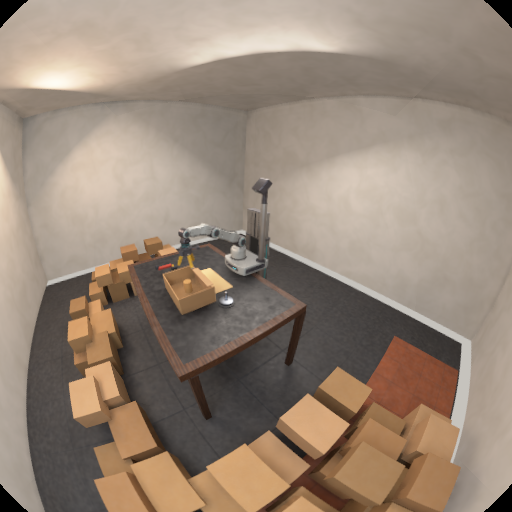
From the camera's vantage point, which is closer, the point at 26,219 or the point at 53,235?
the point at 26,219

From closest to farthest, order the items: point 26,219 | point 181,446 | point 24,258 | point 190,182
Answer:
point 181,446
point 24,258
point 26,219
point 190,182

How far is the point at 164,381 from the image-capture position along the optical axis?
1470 mm

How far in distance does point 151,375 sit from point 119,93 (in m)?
3.846

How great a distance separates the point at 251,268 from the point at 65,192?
3.445 metres

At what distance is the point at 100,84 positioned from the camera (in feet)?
4.913

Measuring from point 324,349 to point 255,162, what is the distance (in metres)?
3.932

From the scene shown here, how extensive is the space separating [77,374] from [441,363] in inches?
155.13

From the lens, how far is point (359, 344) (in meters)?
1.956

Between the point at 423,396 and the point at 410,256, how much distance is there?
1.869m

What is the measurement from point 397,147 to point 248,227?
233.5cm

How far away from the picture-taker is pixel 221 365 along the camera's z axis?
172.0 cm

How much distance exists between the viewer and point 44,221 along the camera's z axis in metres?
2.178

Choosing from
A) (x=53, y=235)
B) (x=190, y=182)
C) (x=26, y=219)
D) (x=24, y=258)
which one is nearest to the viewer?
(x=24, y=258)

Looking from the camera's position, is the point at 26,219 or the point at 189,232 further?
the point at 26,219

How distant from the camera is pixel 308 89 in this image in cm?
238.2

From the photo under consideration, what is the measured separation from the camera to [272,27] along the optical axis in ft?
3.145

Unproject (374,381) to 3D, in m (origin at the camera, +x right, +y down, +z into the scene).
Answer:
(1.133, 1.200, 1.493)

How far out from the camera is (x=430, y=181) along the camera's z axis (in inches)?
73.68

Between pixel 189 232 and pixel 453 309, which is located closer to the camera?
pixel 189 232

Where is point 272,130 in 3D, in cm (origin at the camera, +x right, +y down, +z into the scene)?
(33.5, -254.9, 365.8)

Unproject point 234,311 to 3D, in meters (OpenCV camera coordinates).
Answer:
(-0.146, 0.377, 1.364)

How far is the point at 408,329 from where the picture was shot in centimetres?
208.6
